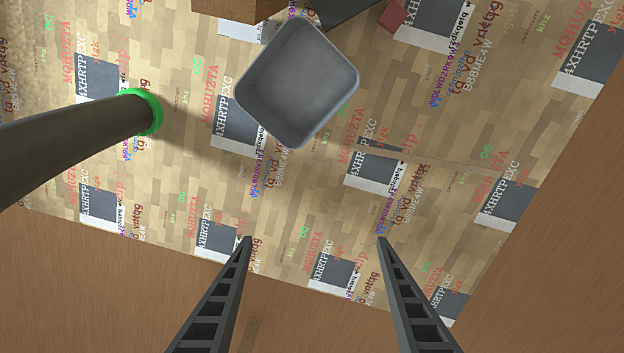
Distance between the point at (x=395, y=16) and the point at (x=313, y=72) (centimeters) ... 15
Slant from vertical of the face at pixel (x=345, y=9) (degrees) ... 90
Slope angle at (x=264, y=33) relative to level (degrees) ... 89
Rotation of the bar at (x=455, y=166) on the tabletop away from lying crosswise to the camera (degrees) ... 10
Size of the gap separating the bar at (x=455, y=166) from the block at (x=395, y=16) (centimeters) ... 19
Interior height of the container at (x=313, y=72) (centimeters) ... 11
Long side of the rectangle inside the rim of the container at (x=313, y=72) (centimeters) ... 15
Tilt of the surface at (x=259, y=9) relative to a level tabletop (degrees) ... 90
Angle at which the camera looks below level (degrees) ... 67
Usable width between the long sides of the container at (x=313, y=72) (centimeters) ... 13
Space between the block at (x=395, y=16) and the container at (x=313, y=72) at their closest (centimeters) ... 7
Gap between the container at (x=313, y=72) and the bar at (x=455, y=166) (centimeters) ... 7
